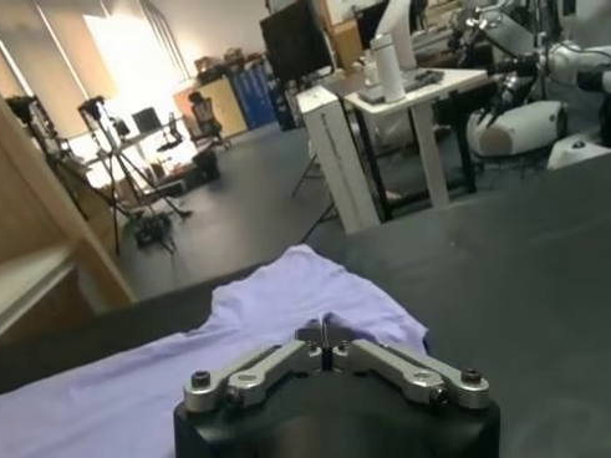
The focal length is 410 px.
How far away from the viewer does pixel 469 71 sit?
128.6 centimetres

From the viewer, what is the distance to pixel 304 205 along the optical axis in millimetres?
3178

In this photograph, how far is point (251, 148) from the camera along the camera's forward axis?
597.3 centimetres

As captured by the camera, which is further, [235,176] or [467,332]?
[235,176]

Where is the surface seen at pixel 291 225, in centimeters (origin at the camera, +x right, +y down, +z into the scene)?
(-9.9, -2.2, 294.7)

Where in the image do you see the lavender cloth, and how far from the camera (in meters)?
[152,372], 0.452 meters

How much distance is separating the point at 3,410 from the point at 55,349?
0.113 meters

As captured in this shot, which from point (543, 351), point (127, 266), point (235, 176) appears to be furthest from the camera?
point (235, 176)

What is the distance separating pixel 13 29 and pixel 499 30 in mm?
5173

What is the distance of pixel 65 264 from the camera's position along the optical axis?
3.774ft

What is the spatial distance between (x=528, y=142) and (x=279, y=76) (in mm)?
1519

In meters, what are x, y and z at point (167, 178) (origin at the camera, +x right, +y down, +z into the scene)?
(-1.713, -0.623, 5.067)

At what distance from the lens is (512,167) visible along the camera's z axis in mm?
2479

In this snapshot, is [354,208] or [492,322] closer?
[492,322]

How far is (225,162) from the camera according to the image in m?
5.734

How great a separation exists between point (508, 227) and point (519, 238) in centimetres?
2.9

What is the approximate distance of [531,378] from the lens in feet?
0.946

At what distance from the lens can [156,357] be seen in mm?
469
